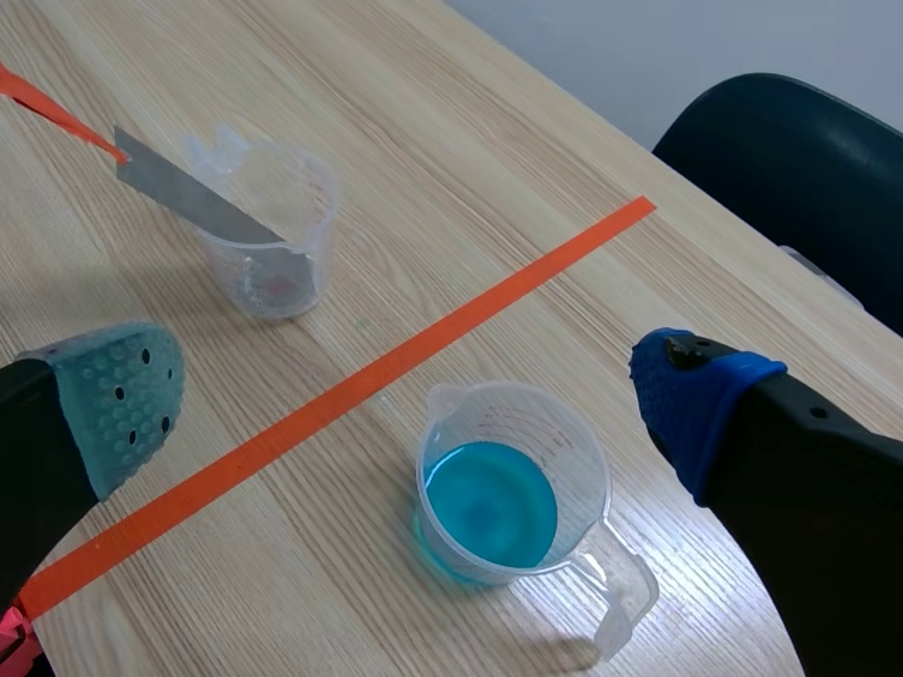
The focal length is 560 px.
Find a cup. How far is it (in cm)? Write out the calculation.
Position in the image: (287, 189)
Opposite edges: (259, 140), (277, 318)
Span in pixels = sqrt((277 - 259)^2 + (318 - 140)^2) = 179 px
True span ≈ 11.6 cm
Depth = focal length * true span / span in pixels = 560 * 11.6 / 179 = 36.3 cm
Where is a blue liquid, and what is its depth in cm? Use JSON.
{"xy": [490, 497], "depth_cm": 31.8}
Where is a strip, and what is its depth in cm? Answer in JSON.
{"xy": [174, 507], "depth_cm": 30.3}
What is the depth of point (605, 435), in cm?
37.7
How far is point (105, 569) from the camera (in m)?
0.28
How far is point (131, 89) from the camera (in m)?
0.49
